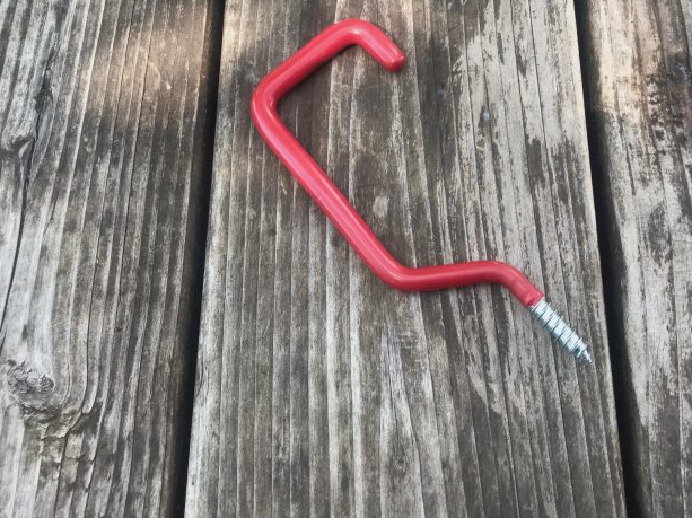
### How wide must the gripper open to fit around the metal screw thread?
~0.3 in

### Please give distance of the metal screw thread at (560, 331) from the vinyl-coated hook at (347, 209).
~3.5 in

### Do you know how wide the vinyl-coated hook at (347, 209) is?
~2.6 in

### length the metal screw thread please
~1.1 in

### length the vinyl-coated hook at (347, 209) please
~6.2 in

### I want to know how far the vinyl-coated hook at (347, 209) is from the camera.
~14.9 in

